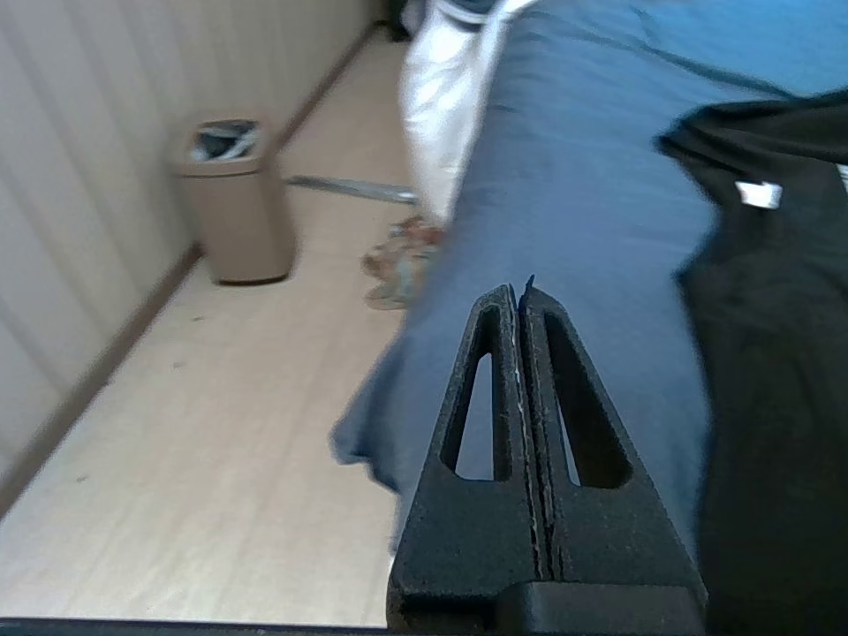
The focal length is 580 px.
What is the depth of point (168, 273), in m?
1.32
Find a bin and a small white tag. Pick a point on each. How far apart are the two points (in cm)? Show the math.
Bin: pixel (230, 186), depth ≈ 119.0 cm
Small white tag: pixel (760, 195), depth ≈ 46.0 cm
Difference across the image ≈ 74.8 cm
Depth difference = 119.0 − 46.0 = 73.0 cm
Total distance = √(difference across the image² + depth difference²) = √(74.8² + 73.0²) = 104.5 cm
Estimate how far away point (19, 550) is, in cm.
96.7
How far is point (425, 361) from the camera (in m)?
0.38
